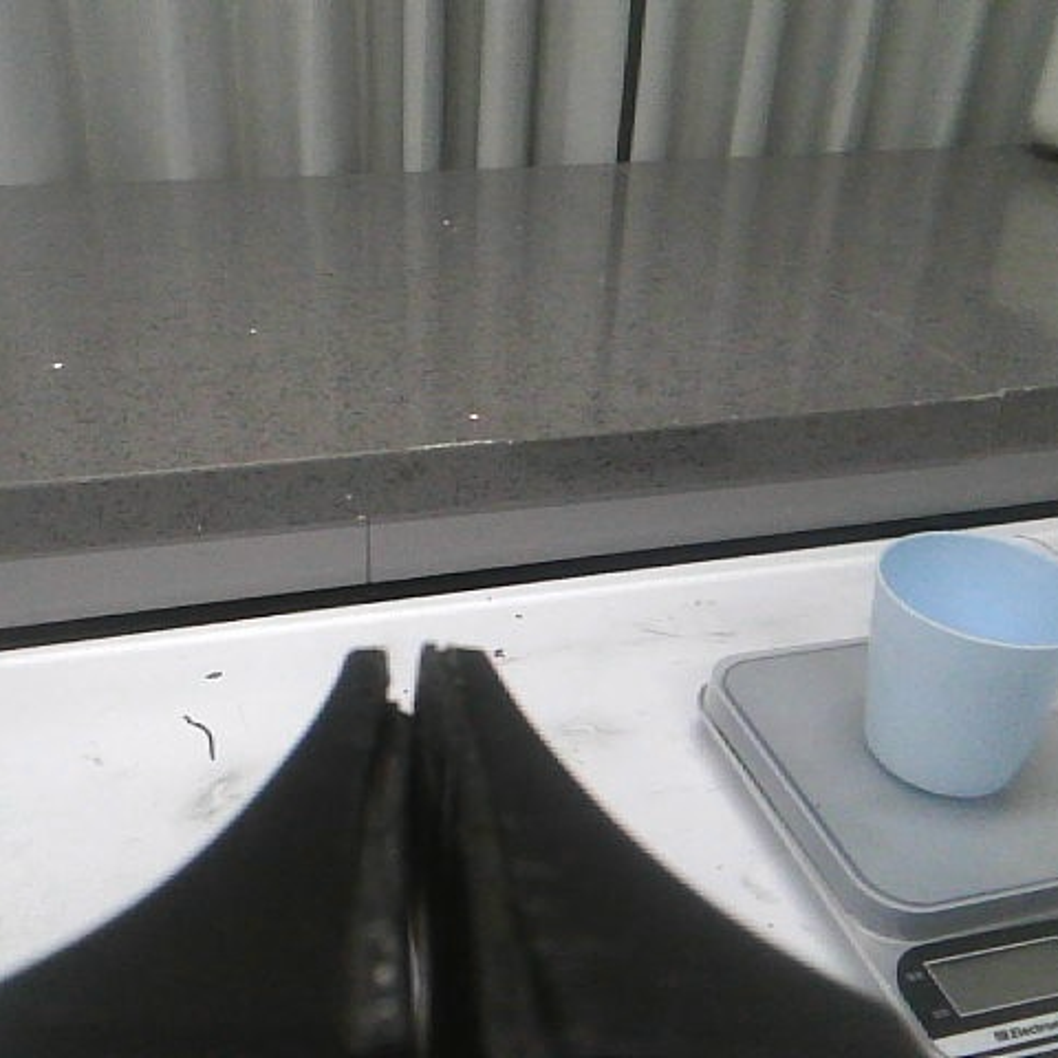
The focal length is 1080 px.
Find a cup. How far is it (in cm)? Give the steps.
Location: (990, 695)
Edge pixels: (958, 797), (995, 539)
Apparent span = √((995 − 958)² + (797 − 539)²) = 261 px
Real span ≈ 10.1 cm
Distance from the camera = focal length × real span / apparent span = 1080 × 10.1 / 261 = 41.8 cm
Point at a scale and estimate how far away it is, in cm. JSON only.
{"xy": [981, 909], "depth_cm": 38.3}
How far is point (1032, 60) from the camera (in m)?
1.22
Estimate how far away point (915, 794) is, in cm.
42.3
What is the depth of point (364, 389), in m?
0.63
